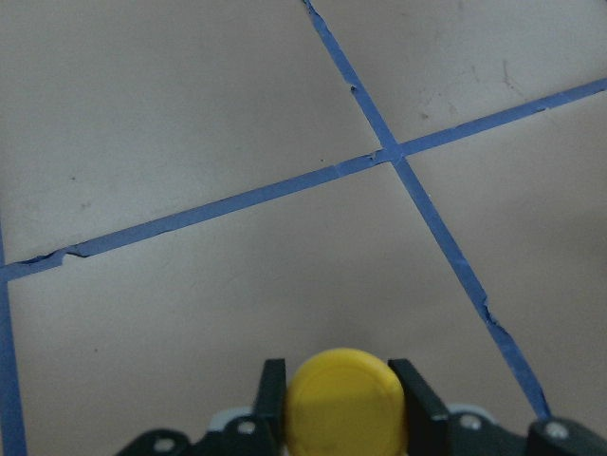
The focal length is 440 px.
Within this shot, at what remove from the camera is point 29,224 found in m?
0.25

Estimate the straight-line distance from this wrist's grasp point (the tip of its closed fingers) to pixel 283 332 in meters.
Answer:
0.07

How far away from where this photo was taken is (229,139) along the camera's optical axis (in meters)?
0.28

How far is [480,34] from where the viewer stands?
335 mm

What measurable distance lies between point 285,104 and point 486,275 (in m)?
0.17

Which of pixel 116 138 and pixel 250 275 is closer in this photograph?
pixel 250 275

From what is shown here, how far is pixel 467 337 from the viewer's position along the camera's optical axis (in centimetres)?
23.2

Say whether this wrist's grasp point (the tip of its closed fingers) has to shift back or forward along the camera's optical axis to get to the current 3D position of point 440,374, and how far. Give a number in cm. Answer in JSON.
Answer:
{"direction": "forward", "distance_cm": 6.3}

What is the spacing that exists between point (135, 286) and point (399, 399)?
16.1cm

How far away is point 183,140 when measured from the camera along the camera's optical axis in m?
0.28

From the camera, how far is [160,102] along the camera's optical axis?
0.973 feet

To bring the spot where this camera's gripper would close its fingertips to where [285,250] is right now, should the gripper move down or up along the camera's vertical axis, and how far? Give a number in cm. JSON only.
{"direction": "up", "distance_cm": 4.5}

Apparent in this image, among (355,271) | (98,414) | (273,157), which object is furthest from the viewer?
(273,157)

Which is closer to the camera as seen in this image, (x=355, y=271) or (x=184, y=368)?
(x=184, y=368)

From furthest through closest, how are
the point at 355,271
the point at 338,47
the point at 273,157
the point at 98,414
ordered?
the point at 338,47 → the point at 273,157 → the point at 355,271 → the point at 98,414

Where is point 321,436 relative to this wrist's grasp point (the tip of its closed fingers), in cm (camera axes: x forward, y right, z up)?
(-2.8, -0.7, -0.5)

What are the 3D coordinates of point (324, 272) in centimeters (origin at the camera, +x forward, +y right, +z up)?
(24.6, 1.1, -2.5)

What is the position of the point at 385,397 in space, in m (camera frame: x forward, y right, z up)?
(0.135, 0.025, -0.052)

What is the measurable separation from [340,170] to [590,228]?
15.4 centimetres

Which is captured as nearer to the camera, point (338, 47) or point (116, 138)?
point (116, 138)

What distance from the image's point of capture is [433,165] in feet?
0.92

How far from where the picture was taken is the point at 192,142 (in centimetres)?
28.3

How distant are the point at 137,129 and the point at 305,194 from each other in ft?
0.39

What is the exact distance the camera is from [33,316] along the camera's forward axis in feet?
0.75

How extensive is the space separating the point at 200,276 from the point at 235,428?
0.459ft

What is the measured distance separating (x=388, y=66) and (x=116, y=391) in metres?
0.27

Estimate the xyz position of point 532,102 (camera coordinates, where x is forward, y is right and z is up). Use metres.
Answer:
(0.307, 0.158, 0.088)
